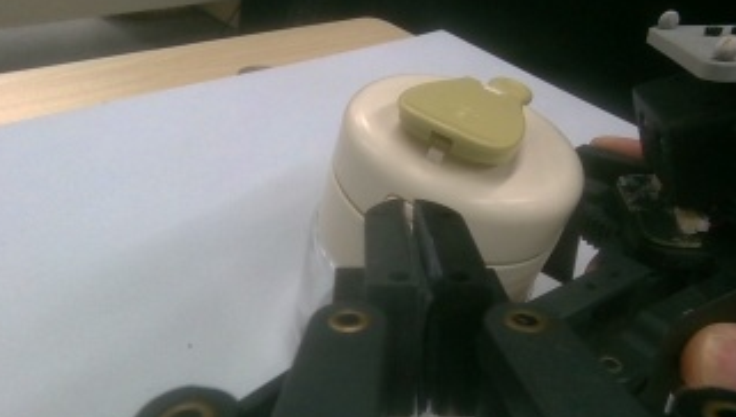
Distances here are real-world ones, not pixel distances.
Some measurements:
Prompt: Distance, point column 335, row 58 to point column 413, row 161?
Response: Approx. 13.9 inches.

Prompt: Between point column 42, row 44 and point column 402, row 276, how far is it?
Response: Approx. 75.1 inches.

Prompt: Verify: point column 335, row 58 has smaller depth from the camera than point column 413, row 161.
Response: No.

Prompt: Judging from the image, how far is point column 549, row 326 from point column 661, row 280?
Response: Approx. 3.8 inches.

